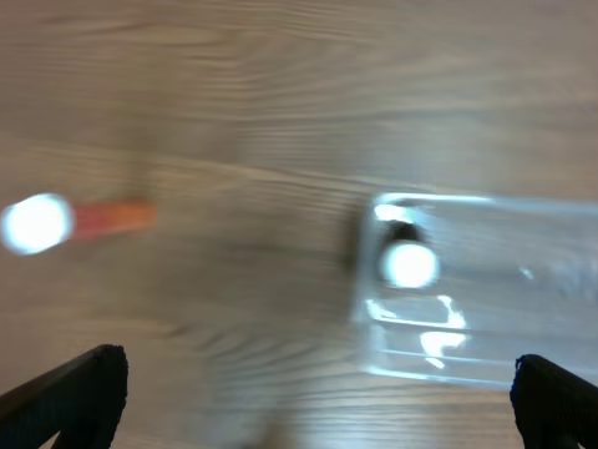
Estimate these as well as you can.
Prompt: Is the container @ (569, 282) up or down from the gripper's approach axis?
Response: Shift down.

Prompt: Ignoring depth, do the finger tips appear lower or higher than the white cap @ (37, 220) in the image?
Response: In the image, the finger tips appear lower than the white cap @ (37, 220).

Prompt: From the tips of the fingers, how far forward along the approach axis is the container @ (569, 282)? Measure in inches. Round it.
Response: 9 inches along the approach axis.

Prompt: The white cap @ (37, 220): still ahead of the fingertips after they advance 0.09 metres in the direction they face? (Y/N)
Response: Y.

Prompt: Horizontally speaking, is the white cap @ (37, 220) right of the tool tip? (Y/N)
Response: N.

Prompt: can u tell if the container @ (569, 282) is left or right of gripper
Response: right

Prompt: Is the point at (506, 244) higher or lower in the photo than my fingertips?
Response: The point at (506, 244) is higher in the photo.

